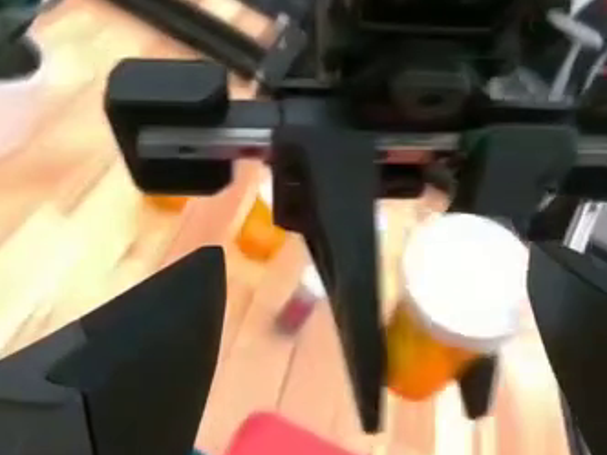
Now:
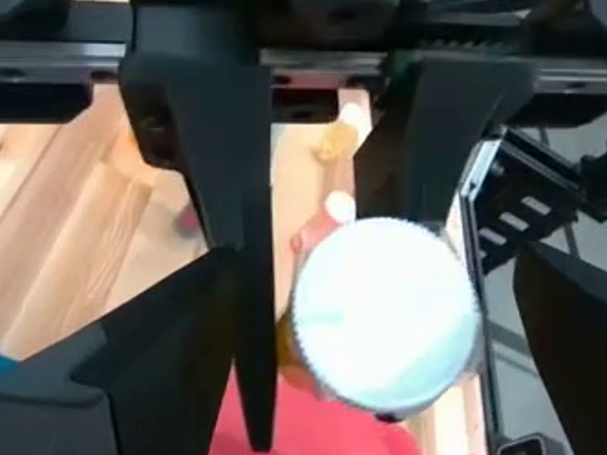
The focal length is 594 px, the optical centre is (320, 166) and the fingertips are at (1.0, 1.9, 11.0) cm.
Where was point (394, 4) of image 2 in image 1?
[466, 91]
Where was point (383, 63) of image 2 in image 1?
[460, 139]
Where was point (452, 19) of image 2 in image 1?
[512, 104]
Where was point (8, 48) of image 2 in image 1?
[186, 132]
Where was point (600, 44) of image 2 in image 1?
out of view
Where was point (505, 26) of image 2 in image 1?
[556, 109]
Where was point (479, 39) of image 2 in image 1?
[537, 121]
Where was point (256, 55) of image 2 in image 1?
[366, 134]
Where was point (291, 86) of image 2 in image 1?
[390, 161]
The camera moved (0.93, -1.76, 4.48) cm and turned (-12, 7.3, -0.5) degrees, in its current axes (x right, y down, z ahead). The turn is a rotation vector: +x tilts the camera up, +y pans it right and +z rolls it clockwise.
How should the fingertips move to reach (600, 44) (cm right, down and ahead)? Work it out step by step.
Same point in image 1: out of view, so can't triangulate
Estimated depth: about 14.0 cm
Right of the camera = (x - centre x) * depth / focal length = (600 - 320) * 14.0 / 594 = 6.6 cm
Down from the camera = (y - centre y) * depth / focal length = (44 - 166) * 14.0 / 594 = -2.9 cm
From the fingertips = (right, down, depth) - fingertips = (6.6, -2.9, 14.0) - (1.0, 1.9, 11.0) = (5.6, -4.8, 3.0) cm
Is that point where the fingertips would close? no
